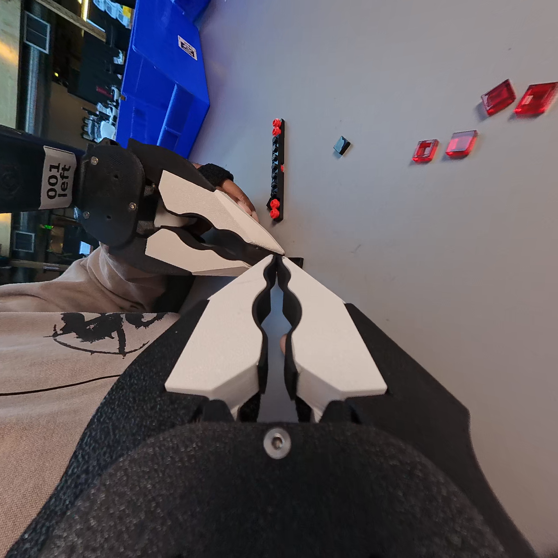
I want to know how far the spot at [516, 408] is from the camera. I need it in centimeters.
Looks like 8cm.
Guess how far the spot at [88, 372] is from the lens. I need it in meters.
The depth is 0.22m.
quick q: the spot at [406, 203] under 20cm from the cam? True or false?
True
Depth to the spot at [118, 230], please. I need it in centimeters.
Looks like 18cm.
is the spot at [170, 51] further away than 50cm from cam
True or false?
False
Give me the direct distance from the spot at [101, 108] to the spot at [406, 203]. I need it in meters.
Straight line: 5.12m.
